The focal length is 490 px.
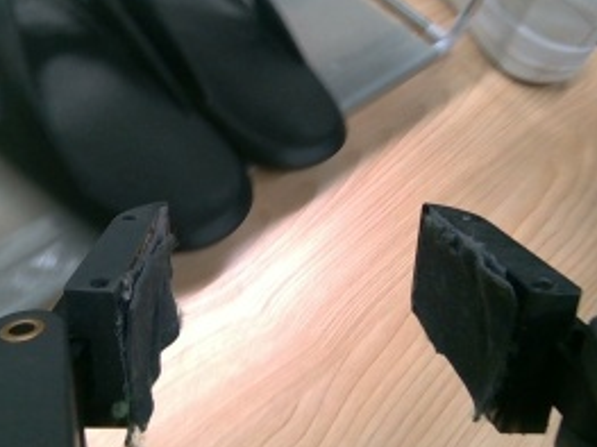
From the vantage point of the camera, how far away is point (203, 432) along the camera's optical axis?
22.9cm

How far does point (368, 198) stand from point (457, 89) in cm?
15.8

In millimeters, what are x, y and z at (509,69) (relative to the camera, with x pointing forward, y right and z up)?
(449, 180, 133)

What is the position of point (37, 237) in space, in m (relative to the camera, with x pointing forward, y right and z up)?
(0.251, -0.140, -0.007)

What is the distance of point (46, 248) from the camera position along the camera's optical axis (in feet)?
0.815

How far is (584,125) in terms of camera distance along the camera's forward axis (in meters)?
0.449

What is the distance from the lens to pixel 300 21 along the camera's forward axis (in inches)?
16.38

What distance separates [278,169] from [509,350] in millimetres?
230

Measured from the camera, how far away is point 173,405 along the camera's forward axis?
0.759 ft

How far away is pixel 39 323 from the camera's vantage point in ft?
0.218

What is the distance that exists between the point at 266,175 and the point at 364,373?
13.6cm

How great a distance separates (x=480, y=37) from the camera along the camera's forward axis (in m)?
0.463

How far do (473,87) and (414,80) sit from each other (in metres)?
0.055

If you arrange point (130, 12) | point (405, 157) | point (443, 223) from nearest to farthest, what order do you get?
point (443, 223)
point (130, 12)
point (405, 157)

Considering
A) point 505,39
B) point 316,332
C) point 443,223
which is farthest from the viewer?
point 505,39

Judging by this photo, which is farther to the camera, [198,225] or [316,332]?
[316,332]

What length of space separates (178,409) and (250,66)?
212mm

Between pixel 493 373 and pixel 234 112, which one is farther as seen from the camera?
pixel 234 112

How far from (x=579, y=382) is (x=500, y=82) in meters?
0.428

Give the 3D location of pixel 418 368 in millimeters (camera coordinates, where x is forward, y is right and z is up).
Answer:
(281, 66, -81)

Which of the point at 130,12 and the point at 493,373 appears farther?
the point at 130,12

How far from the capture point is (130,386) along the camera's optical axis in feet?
0.243

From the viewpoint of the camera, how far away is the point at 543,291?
0.237ft
